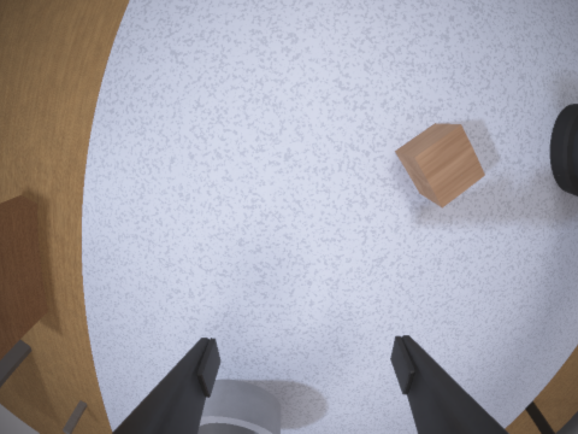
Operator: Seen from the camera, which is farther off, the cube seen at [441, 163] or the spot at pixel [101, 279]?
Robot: the spot at pixel [101, 279]
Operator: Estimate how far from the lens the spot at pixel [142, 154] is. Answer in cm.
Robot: 19.6 cm
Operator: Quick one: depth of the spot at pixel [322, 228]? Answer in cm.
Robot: 20.9 cm
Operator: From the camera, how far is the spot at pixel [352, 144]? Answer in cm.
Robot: 19.0 cm
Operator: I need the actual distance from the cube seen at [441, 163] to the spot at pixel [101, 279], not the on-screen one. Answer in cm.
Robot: 29.2 cm
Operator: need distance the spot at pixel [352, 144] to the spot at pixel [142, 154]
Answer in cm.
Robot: 15.3 cm
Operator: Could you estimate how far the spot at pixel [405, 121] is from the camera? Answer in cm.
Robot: 18.3 cm
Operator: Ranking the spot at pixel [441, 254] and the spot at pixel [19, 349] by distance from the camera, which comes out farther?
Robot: the spot at pixel [19, 349]
